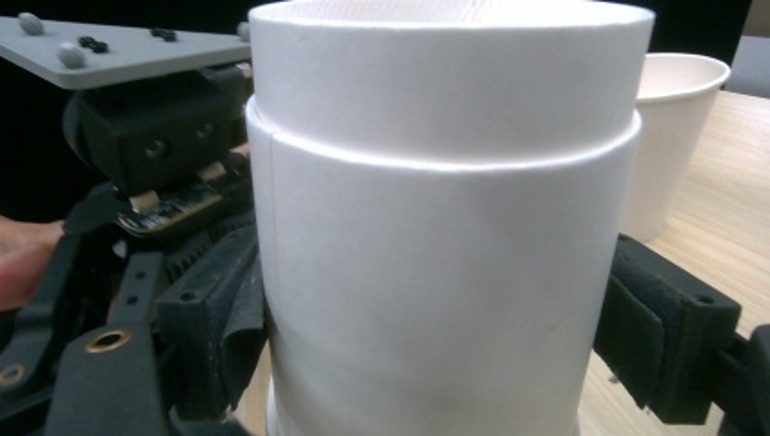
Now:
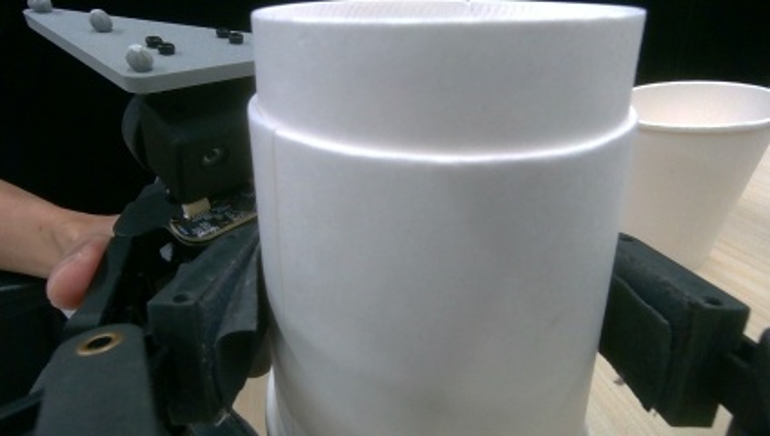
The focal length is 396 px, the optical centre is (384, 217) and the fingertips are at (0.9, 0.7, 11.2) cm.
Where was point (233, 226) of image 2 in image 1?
[182, 216]
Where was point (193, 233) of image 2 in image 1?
[143, 225]
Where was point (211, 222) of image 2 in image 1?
[161, 214]
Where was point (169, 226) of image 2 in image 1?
[119, 220]
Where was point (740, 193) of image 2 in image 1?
[688, 160]
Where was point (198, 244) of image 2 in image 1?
[150, 235]
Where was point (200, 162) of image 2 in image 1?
[144, 155]
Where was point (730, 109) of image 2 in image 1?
[673, 79]
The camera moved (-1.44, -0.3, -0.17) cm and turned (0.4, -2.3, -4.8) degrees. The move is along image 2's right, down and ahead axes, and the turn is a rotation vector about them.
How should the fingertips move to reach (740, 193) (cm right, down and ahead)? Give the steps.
Same point in image 1: (688, 160)
Lens distortion: small
Corrected for the turn = (688, 160) rotated by (-0.4, 2.3, 4.8) degrees = (718, 188)
Parallax in x = 718 - 740 = -22 px
Pixels from centre = 718 - 384 = 334 px
Depth = (focal length · move right - pixels from centre · move ahead) / parallax = (396 · (-1.44) - 334 · (-0.17)) / (-22) = (-570.24 - (-56.78)) / (-22) = -513.46 / (-22) = 23.3 cm
Right of the camera ≈ 21.2 cm
Down from the camera ≈ -1.4 cm
From the fingertips = (right, down, depth) - fingertips = (21.2, -1.4, 23.3) - (0.9, 0.7, 11.2) = (20.3, -2.1, 12.1) cm
Would the fingertips close on that exact spot? no
